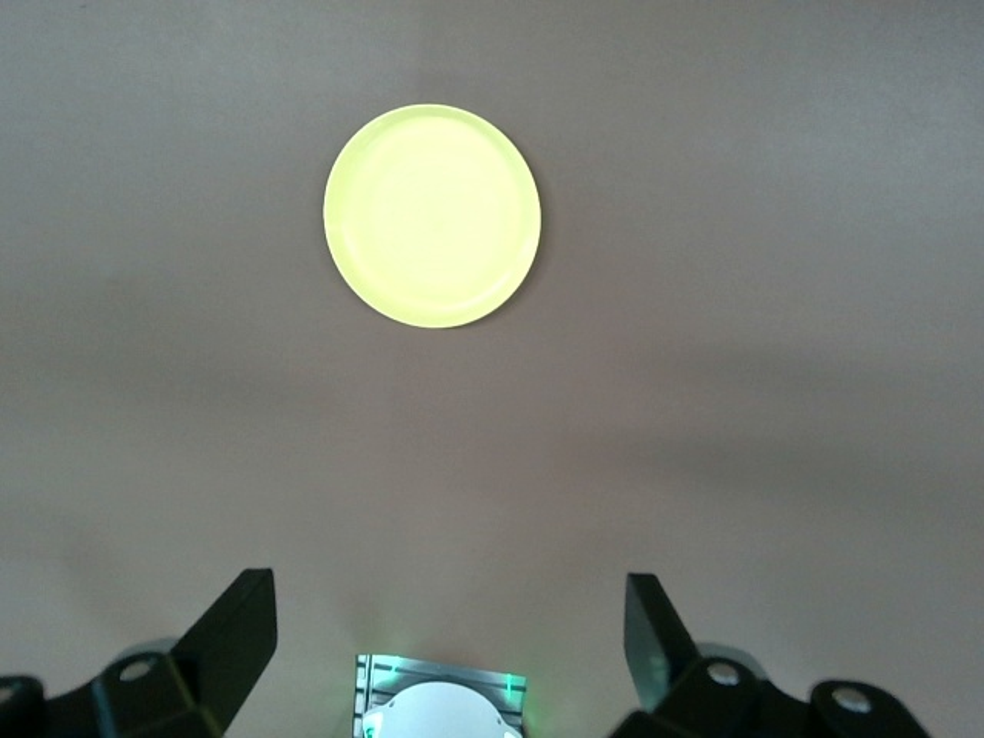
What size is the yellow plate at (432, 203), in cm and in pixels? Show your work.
Actual span ≈ 18.5 cm
Edge pixels: (432, 105), (432, 326)
Apparent span = 326 - 105 = 221 px
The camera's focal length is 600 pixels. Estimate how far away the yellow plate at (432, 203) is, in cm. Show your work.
Distance = focal length × actual span / apparent span = 600 × 18.5 / 221 = 50.2 cm
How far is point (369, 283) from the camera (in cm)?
53.2
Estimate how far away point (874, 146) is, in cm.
48.1
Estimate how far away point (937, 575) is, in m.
0.59
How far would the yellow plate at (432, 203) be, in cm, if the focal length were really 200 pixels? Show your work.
Distance = focal length × actual span / apparent span = 200 × 18.5 / 221 = 16.7 cm
